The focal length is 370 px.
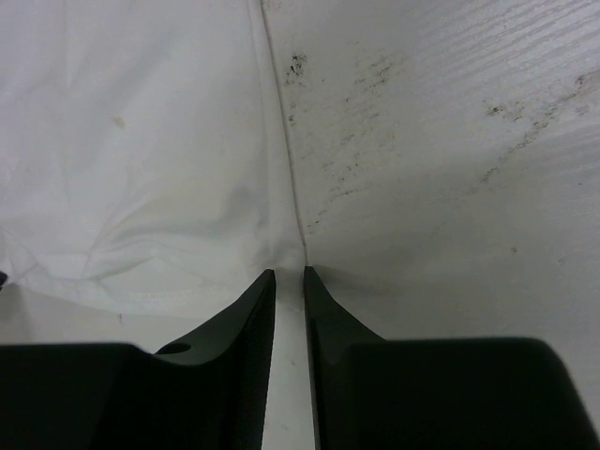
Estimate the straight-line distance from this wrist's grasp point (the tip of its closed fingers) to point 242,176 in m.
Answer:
0.047

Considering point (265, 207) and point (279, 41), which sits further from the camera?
point (265, 207)

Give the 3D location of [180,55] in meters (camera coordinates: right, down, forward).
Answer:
(-0.052, -0.075, 0.158)

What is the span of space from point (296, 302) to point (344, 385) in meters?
0.125

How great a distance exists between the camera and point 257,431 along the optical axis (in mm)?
92

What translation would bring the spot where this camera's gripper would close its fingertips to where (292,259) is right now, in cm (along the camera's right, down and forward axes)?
(0.1, -0.6, 0.5)

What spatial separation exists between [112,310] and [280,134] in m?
0.179

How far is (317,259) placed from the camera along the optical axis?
148mm

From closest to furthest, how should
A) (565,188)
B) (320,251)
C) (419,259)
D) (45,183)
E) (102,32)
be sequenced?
(565,188) < (419,259) < (320,251) < (102,32) < (45,183)

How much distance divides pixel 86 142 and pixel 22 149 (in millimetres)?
81

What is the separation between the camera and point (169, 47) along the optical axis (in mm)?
160

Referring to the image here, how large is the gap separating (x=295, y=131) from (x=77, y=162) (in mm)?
156

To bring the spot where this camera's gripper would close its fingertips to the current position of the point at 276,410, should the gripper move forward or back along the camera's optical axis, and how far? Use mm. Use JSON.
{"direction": "forward", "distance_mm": 35}

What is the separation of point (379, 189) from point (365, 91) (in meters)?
0.033

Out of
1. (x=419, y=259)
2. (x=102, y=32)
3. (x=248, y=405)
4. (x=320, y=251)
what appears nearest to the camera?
(x=248, y=405)

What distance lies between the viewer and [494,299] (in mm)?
117

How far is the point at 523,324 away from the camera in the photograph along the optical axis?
11.5 cm

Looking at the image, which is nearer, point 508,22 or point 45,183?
point 508,22

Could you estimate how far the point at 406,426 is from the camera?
29mm

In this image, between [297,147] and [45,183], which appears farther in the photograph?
[45,183]

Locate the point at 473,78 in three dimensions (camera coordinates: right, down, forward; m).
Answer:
(0.049, -0.043, 0.105)

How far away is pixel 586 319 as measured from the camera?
0.105 meters

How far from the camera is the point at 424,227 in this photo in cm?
12.3

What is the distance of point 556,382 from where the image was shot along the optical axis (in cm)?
3.1

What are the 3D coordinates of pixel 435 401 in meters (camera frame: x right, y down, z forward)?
(0.011, 0.014, 0.030)

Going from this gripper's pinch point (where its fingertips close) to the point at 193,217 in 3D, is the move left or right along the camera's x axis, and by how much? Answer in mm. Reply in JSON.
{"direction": "left", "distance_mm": 48}

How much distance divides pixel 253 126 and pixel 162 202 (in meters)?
0.071
